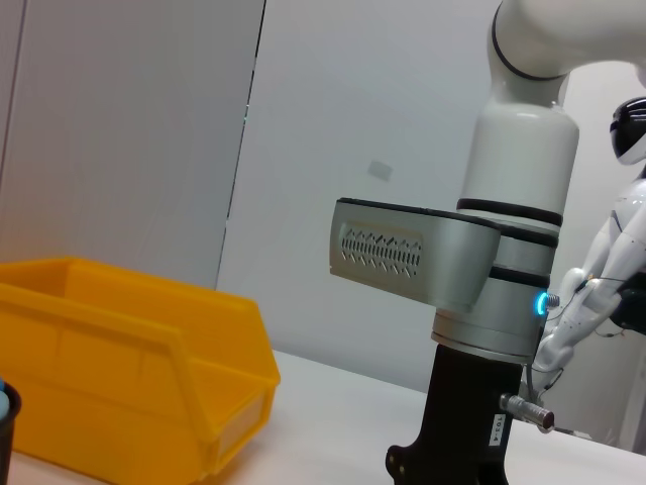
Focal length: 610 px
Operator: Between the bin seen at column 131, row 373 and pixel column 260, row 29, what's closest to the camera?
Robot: the bin seen at column 131, row 373
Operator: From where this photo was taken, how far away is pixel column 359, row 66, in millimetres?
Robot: 803 mm
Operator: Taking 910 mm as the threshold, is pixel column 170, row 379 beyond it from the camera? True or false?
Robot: false
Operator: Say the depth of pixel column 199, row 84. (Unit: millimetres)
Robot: 711 mm
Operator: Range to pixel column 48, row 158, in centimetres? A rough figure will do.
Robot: 51 cm
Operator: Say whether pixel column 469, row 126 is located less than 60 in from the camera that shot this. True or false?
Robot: true
